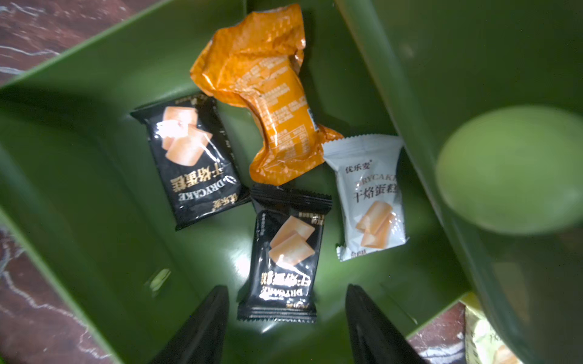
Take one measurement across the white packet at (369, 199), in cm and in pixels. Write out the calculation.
Physical span ≈ 7.6 cm
Edge pixels: (361, 135), (377, 251)
Apparent span = √((377 − 361)² + (251 − 135)²) = 117 px
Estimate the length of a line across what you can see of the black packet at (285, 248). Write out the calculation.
Physical span ≈ 8.4 cm
Edge pixels: (277, 320), (292, 188)
Apparent span = √((292 − 277)² + (320 − 188)²) = 133 px
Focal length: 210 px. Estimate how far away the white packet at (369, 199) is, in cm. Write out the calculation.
Depth = focal length × physical span ÷ apparent span = 210 × 7.6 ÷ 117 = 13.6 cm
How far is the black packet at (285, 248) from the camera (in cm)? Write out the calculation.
Depth = focal length × physical span ÷ apparent span = 210 × 8.4 ÷ 133 = 13.3 cm
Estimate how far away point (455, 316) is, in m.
0.186
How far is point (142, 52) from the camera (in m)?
0.102
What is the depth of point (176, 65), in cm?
11.9
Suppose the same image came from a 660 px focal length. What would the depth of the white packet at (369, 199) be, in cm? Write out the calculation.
Depth = focal length × physical span ÷ apparent span = 660 × 7.6 ÷ 117 = 42.9 cm
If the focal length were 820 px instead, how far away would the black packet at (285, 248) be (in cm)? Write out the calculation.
Depth = focal length × physical span ÷ apparent span = 820 × 8.4 ÷ 133 = 51.8 cm
